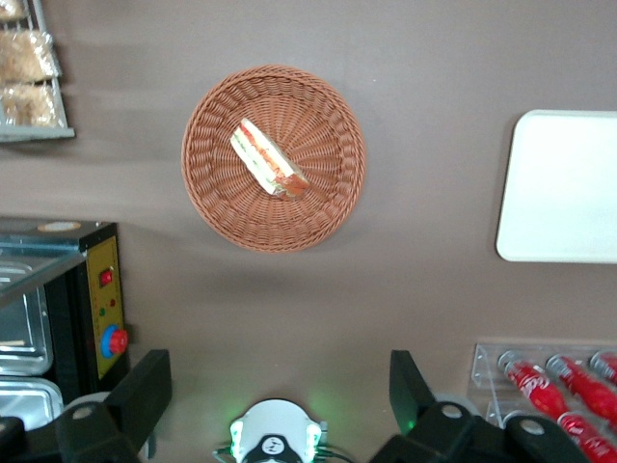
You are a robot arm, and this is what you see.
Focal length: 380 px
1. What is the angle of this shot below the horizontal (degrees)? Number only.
76
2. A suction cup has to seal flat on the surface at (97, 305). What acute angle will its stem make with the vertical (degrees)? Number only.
89
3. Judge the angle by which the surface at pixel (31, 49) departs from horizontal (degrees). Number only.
5
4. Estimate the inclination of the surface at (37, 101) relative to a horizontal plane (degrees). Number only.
8
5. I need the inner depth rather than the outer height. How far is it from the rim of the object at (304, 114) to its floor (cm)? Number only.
4.3
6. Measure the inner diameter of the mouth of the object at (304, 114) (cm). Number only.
27.5
